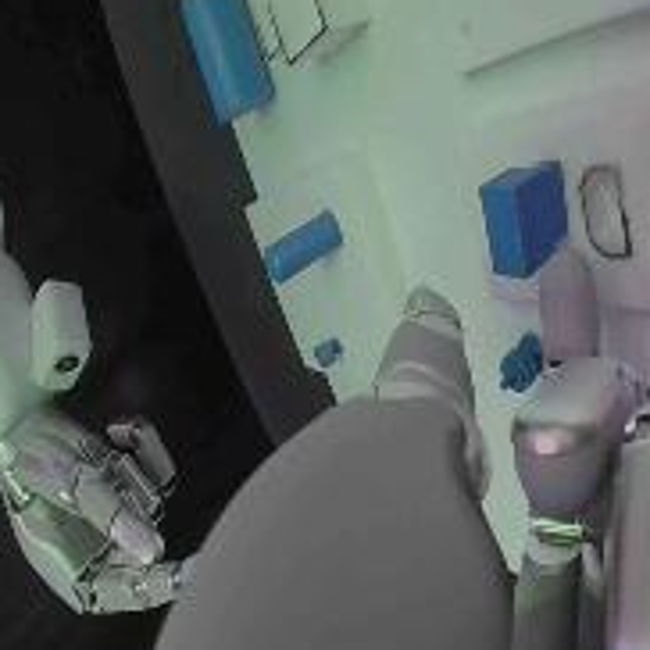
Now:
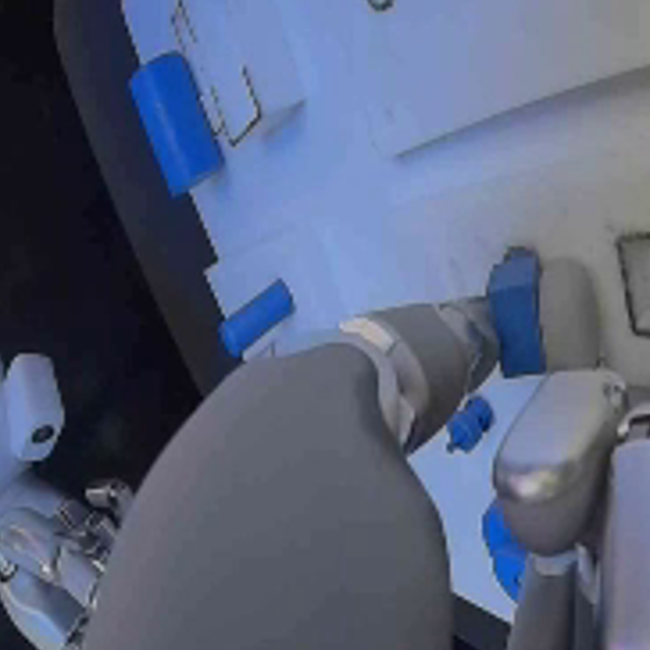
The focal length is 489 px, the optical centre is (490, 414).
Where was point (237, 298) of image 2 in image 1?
[277, 231]
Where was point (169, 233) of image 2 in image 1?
[207, 173]
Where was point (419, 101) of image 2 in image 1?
[502, 12]
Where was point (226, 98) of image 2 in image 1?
[286, 16]
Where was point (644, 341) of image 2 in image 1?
out of view
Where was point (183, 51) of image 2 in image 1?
out of view
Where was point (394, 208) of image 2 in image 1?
[461, 131]
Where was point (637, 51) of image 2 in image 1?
out of view
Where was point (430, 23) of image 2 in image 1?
out of view
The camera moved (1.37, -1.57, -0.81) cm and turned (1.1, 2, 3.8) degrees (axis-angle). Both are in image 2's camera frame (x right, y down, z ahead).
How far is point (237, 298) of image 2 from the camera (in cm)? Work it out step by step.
Match in image 1: (277, 231)
Lens distortion: too large to triangulate
Depth by eye ≈ 27.6 cm
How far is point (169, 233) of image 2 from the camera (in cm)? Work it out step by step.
Match in image 1: (207, 173)
Lens distortion: too large to triangulate
Depth by eye ≈ 35.9 cm
